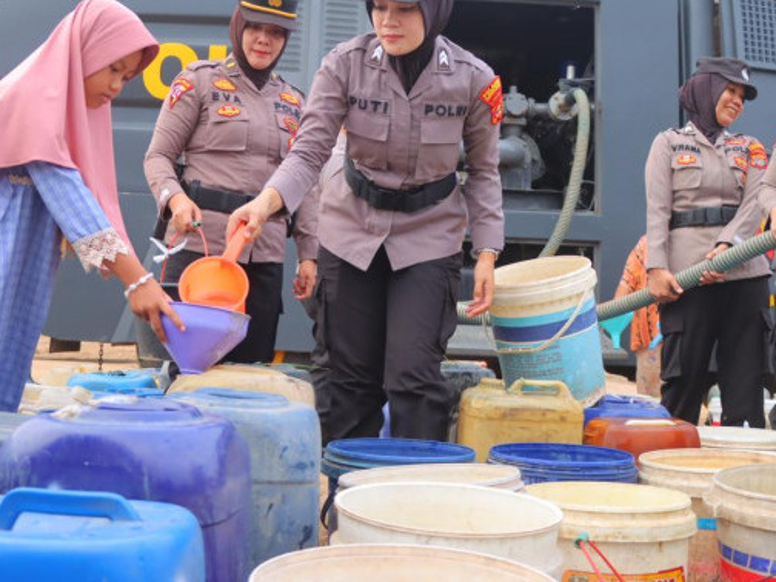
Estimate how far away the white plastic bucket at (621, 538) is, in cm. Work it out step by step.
Edge pixels: (530, 494), (687, 495)
Physical size ~ 30.4 cm
Size in pixels = sqrt((687 - 530)**2 + (495 - 494)**2) = 157 px
Focal length ~ 990 px
Depth = focal length * physical size / size in pixels = 990 * 30.4 / 157 = 191.7 cm
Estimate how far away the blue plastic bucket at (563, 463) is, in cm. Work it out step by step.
Edge pixels: (488, 461), (635, 461)
Physical size ~ 34.4 cm
Size in pixels = 635 - 488 = 147 px
Depth = focal length * physical size / size in pixels = 990 * 34.4 / 147 = 231.7 cm
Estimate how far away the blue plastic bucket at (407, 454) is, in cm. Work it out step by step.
Edge pixels: (322, 470), (475, 452)
Physical size ~ 37.5 cm
Size in pixels = sqrt((475 - 322)**2 + (470 - 452)**2) = 154 px
Depth = focal length * physical size / size in pixels = 990 * 37.5 / 154 = 241.1 cm
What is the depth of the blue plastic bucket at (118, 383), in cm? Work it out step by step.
Edge pixels: (66, 383), (159, 383)
Physical size ~ 28.8 cm
Size in pixels = 159 - 66 = 93 px
Depth = focal length * physical size / size in pixels = 990 * 28.8 / 93 = 306.6 cm
